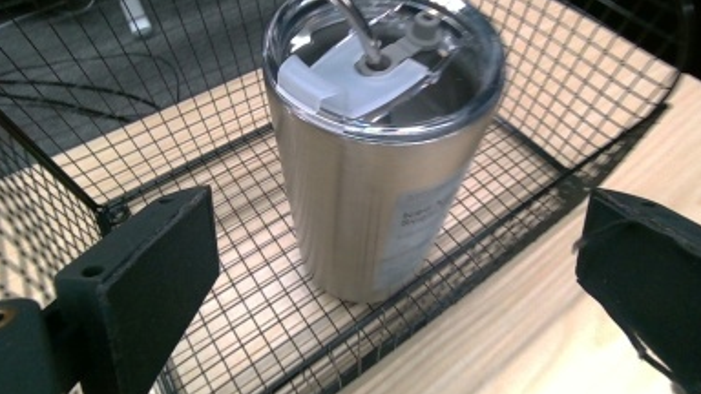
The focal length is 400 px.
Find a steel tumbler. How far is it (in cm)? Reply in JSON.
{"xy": [382, 146], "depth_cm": 12.6}
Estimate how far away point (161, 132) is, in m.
0.351
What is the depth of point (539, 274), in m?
0.275
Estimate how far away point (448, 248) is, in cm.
28.6
